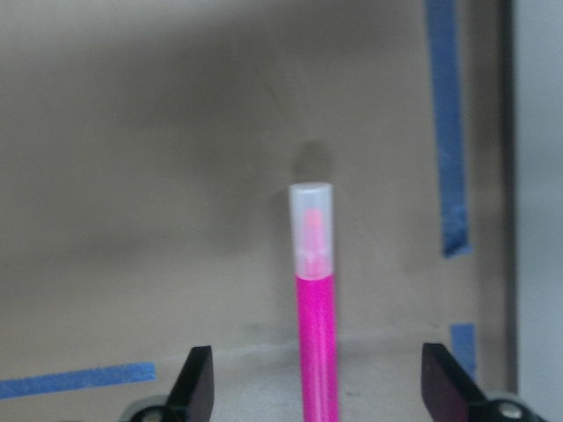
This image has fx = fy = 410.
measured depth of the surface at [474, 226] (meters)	0.162
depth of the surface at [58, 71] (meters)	0.156
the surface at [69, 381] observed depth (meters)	0.193
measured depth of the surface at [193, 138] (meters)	0.160
